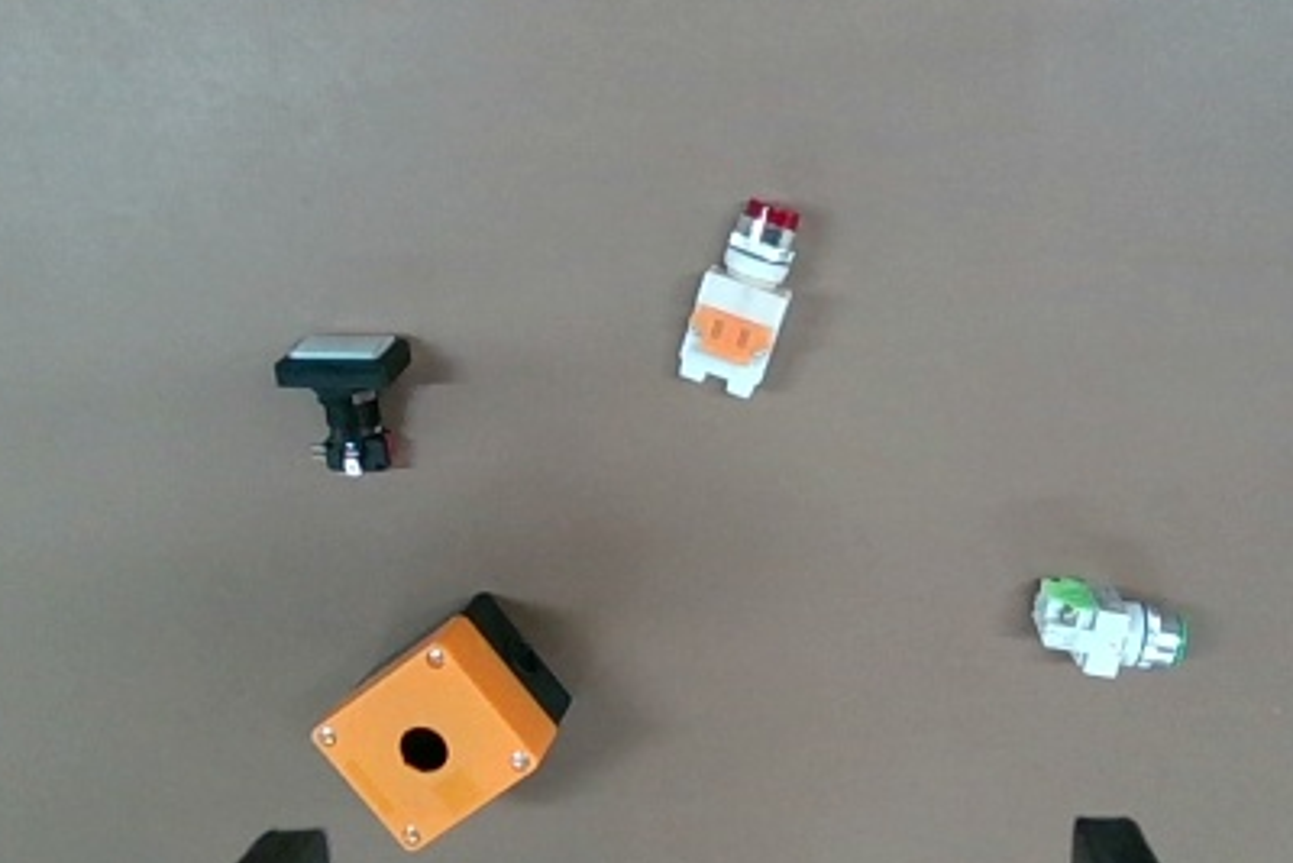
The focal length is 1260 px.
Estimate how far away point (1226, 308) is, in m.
0.541
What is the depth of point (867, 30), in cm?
52.7
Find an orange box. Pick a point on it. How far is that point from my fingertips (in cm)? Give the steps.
Where the fingertips would meet: pixel (710, 852), depth ≈ 16.4 cm
Orange box: pixel (450, 722), depth ≈ 53.8 cm
Ahead = object depth - fingertip depth = 53.8 - 16.4 = 37.4 cm
Right of the fingertips ≈ -13.5 cm
Down from the fingertips ≈ 8.6 cm
Distance = √(ahead² + right² + down²) = √(37.4² + (-13.5)² + 8.6²) = 40.7 cm
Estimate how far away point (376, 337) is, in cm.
56.9
